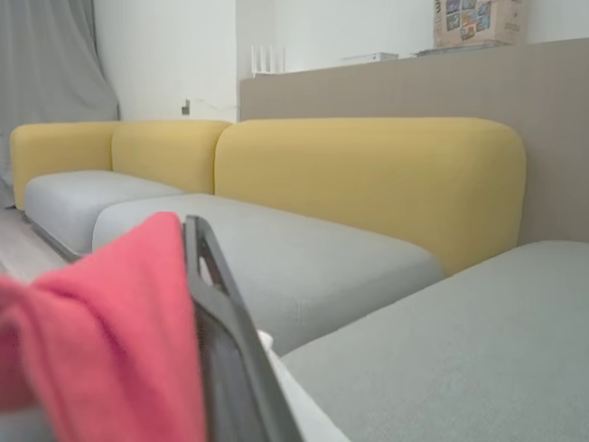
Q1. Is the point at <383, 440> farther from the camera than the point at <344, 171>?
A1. Nope

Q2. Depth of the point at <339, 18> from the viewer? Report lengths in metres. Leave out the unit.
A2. 2.13

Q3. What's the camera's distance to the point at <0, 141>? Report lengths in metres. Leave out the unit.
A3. 3.00

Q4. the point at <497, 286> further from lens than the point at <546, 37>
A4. Nope

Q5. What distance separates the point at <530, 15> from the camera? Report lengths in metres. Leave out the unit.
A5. 1.58

